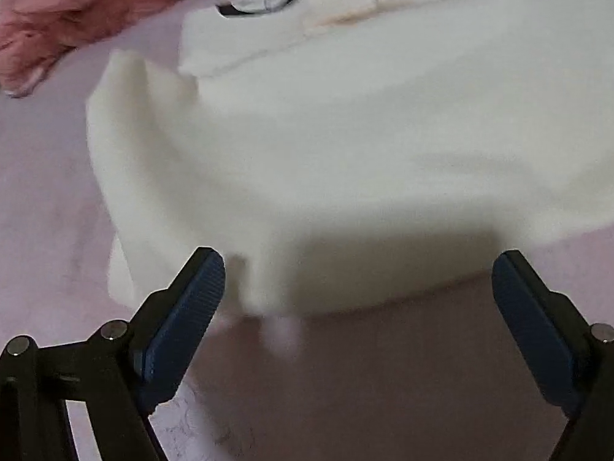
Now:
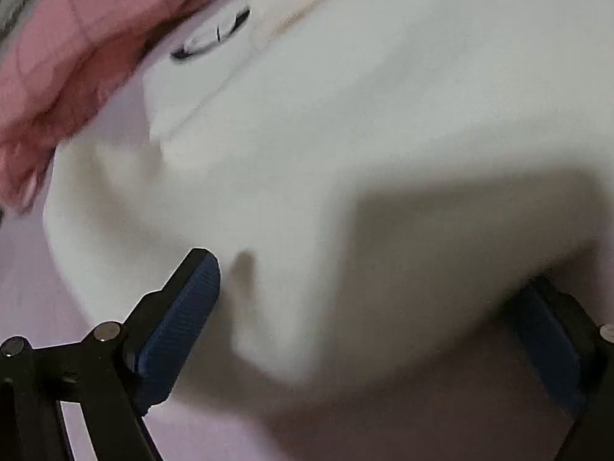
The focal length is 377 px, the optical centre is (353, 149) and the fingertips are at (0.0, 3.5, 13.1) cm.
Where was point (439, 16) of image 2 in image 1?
[465, 63]
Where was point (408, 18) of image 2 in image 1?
[441, 56]
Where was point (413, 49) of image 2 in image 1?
[438, 81]
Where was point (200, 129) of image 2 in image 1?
[237, 80]
